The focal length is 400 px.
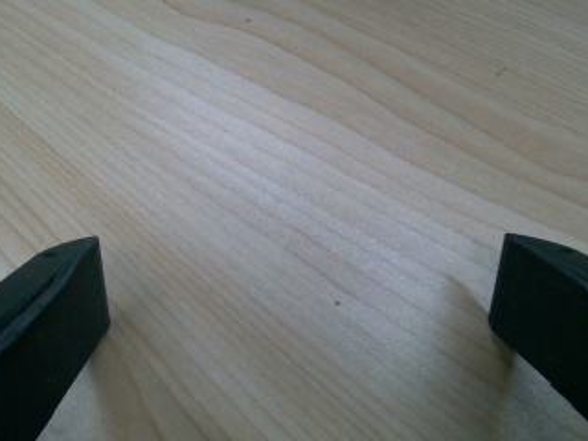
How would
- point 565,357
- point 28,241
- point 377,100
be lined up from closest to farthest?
point 565,357 → point 28,241 → point 377,100

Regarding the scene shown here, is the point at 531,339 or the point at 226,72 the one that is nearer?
the point at 531,339

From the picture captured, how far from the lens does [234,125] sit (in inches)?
4.81

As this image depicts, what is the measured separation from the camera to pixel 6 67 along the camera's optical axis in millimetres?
130

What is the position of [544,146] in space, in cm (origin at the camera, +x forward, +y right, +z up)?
(12.7, 7.6, 2.3)

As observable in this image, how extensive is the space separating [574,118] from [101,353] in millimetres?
153

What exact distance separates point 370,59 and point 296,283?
0.280ft

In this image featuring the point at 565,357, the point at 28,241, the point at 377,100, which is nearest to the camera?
the point at 565,357

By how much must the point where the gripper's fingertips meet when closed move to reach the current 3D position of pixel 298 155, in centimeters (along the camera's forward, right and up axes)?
(0.6, 0.2, 2.8)

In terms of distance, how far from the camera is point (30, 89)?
0.125 m

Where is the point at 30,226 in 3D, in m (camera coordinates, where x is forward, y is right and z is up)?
(0.102, -0.072, -0.002)

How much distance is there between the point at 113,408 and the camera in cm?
8.3

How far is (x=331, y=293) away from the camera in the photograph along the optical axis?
101mm

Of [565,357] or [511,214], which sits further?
[511,214]

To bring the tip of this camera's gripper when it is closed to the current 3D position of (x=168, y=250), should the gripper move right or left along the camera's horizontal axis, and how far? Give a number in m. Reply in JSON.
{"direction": "left", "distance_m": 0.032}

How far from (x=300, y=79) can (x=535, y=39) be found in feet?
0.288

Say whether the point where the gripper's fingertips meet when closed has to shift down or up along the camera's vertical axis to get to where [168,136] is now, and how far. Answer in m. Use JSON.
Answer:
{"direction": "up", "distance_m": 0.034}

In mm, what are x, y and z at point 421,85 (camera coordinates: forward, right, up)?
(135, 42, 44)

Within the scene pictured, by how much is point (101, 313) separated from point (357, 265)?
62 mm

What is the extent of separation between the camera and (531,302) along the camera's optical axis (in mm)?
77

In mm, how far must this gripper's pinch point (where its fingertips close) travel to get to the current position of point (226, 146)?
37

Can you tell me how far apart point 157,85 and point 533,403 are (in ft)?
0.442

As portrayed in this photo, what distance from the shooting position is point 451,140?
0.126 m

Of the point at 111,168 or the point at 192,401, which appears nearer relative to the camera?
the point at 192,401

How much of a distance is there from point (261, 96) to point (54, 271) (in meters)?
0.086

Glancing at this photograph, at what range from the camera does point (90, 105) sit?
123mm

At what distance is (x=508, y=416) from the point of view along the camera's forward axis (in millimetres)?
90
